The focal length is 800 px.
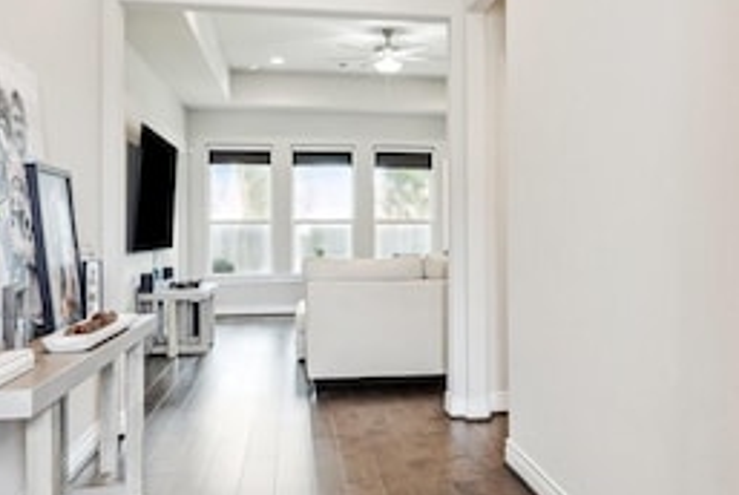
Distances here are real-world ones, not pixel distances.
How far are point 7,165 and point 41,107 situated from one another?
0.52 metres

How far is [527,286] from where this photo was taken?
11.1 ft

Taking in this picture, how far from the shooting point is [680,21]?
6.46 ft

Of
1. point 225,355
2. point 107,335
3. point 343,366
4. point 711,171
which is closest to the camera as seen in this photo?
point 711,171

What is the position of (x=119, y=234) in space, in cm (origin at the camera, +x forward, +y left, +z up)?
(442, 132, 8)

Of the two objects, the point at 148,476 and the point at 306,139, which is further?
the point at 306,139

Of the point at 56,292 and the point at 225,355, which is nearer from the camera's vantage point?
the point at 56,292

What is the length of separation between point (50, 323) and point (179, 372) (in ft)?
11.1

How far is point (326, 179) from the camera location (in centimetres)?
1014

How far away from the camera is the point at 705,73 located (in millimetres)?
1846

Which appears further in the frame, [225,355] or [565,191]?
[225,355]

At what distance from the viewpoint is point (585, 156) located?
2662 mm

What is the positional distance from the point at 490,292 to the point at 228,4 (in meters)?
2.09

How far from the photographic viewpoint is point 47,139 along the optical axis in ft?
10.6

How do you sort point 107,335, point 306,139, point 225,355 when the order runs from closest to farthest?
point 107,335
point 225,355
point 306,139

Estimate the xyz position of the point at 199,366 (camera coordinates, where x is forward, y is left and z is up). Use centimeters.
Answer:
(644, 130, -92)

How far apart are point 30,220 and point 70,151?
36.4 inches

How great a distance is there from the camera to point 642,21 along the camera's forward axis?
2.19 meters

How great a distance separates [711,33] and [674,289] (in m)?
0.64

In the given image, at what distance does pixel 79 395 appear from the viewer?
12.6 feet

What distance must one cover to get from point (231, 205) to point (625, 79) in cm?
805

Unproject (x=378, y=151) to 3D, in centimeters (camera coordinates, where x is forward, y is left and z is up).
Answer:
(1016, -14, 123)

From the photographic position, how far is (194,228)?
31.7 feet
